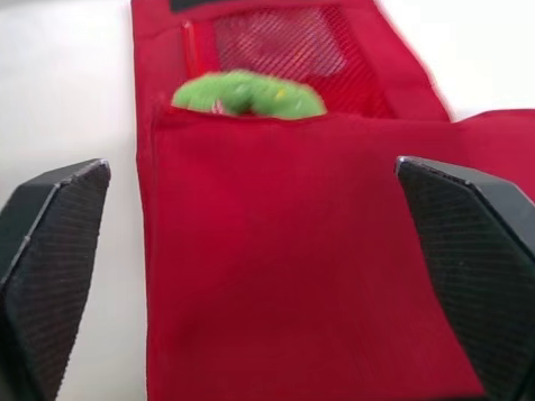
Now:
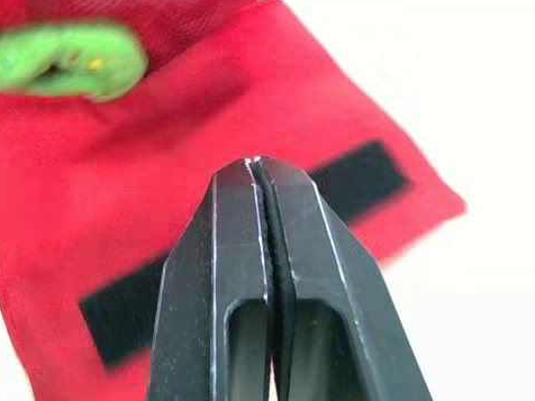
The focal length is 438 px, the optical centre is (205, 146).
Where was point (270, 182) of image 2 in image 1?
moved
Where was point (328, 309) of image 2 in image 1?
on the gripper
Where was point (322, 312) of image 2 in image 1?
on the gripper
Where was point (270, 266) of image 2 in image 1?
on the gripper
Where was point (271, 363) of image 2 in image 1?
on the gripper
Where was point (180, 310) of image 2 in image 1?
on the gripper
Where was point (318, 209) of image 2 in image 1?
on the gripper
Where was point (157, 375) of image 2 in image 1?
on the gripper
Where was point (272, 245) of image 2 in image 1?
on the gripper
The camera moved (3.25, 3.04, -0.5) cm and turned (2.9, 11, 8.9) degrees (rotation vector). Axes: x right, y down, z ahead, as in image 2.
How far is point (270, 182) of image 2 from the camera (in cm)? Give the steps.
Match in image 1: it moved, so can't triangulate
Depth by eye ≈ 7.5 cm
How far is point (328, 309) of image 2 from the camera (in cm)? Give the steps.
Match in image 1: it moves with the camera, so can't triangulate
Depth by eye ≈ 5.6 cm
